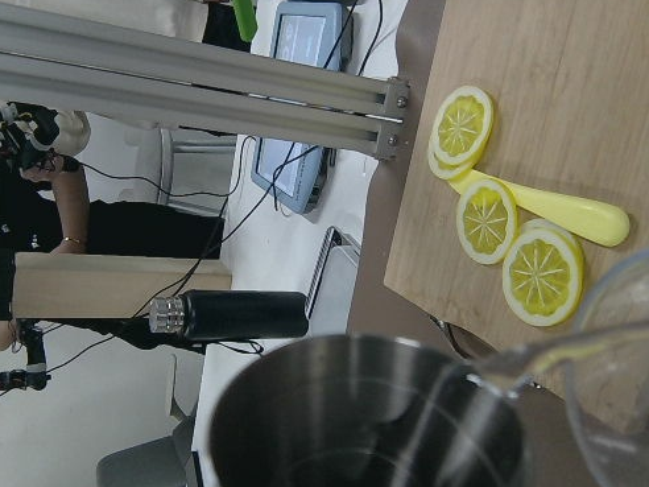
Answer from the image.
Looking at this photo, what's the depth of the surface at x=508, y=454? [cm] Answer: 17.0
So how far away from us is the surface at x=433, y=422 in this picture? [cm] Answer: 19.4
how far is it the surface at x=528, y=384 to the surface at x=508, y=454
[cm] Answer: 25.1
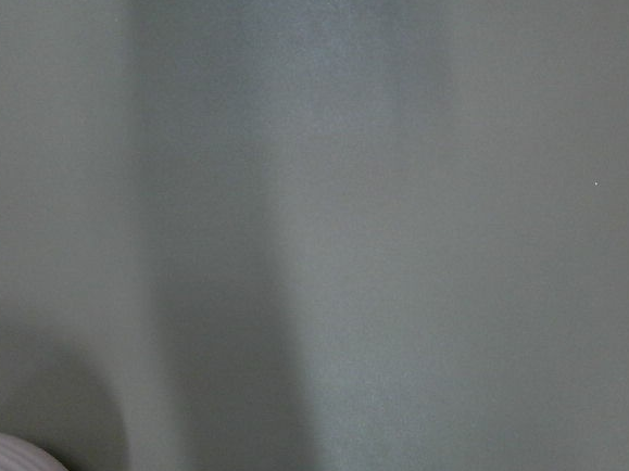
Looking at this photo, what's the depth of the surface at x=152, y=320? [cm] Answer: 35.9
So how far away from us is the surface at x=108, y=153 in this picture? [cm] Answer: 35.3
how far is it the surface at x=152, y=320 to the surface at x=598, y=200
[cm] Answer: 31.8
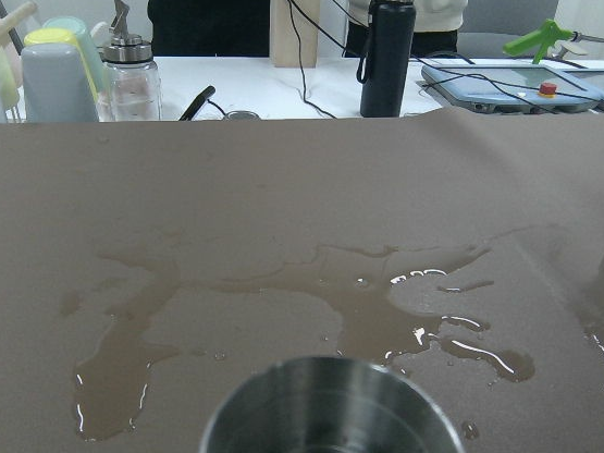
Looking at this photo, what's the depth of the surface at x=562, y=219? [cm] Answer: 40.6
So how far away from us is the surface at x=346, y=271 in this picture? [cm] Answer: 33.0
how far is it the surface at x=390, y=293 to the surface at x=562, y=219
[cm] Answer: 18.7
